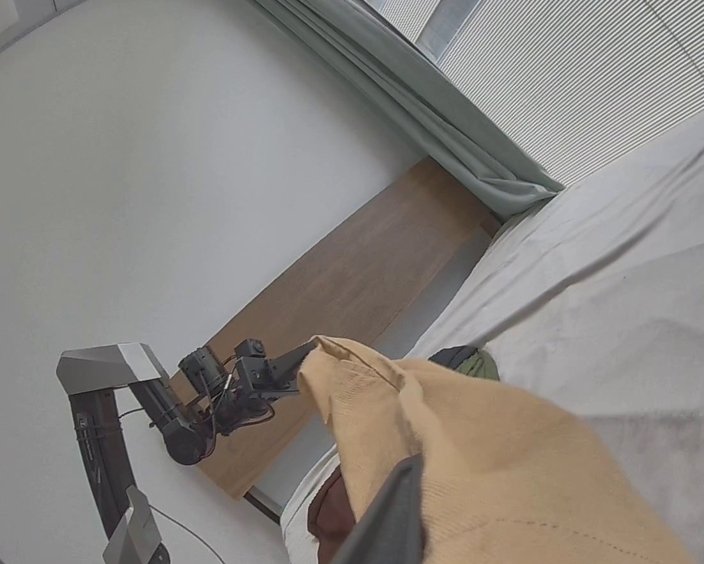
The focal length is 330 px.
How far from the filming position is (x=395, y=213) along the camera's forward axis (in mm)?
1295

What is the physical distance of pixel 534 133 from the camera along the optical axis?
3.512 ft

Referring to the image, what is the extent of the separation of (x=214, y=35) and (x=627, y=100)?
1795 millimetres

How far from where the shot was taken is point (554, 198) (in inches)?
42.97

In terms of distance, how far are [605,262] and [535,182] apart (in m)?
0.774

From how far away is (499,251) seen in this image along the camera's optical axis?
111.6 centimetres

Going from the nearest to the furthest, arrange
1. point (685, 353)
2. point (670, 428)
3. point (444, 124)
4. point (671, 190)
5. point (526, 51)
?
point (670, 428) → point (685, 353) → point (671, 190) → point (526, 51) → point (444, 124)

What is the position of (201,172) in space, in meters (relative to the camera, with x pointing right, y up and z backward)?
(-0.577, 0.400, -1.201)

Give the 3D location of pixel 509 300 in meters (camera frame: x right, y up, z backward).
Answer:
(0.374, -0.046, -0.731)

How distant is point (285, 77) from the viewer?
1414mm

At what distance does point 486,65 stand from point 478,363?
3.643 feet

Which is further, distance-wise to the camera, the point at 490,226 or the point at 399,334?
the point at 490,226

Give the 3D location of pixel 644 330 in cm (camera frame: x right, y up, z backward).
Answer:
(36.3, -6.3, -30.9)

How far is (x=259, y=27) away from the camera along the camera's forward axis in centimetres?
146.4

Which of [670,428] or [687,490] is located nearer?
[687,490]

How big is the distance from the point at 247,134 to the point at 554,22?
3.949 feet

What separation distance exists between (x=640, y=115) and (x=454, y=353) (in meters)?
0.995

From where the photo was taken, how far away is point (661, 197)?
460 mm

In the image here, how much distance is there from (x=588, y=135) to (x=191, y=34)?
5.971 feet

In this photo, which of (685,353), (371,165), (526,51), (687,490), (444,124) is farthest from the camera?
(371,165)

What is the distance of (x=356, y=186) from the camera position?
4.415 ft

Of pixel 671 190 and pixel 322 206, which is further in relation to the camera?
pixel 322 206

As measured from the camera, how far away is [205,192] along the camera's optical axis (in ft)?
3.891
